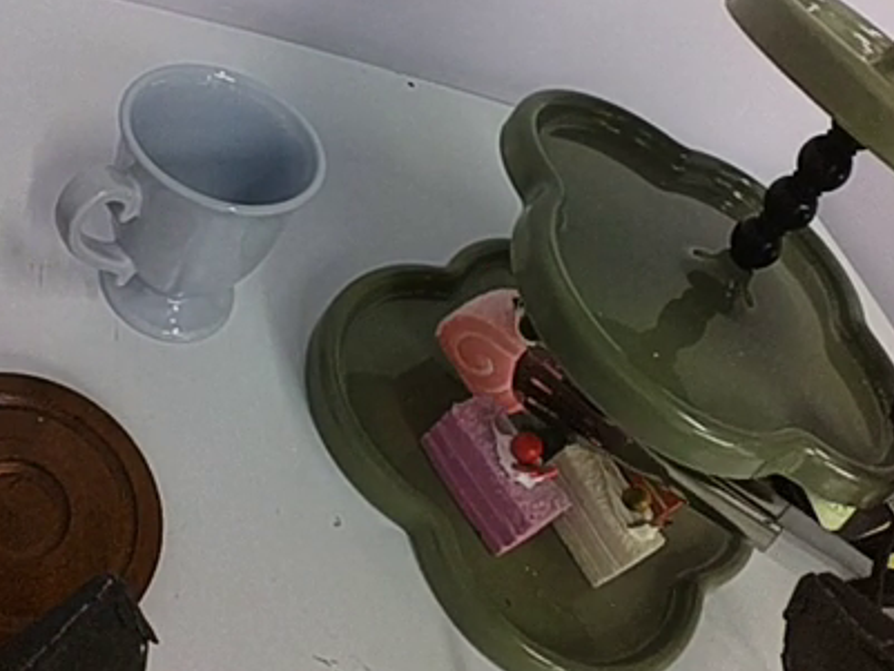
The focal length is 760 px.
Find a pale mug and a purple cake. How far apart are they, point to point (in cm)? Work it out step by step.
Pale mug: pixel (219, 159), depth ≈ 32.2 cm
Purple cake: pixel (507, 504), depth ≈ 31.3 cm
Difference in the image plane ≈ 19.7 cm
Depth difference = 32.2 - 31.3 = 0.9 cm
Total distance = sqrt(difference in the image plane^2 + depth difference^2) = sqrt(19.7^2 + 0.9^2) = 19.7 cm
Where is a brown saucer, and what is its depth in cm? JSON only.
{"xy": [12, 493], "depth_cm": 22.5}
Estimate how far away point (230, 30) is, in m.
0.513
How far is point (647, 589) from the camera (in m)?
0.351
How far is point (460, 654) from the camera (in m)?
0.282
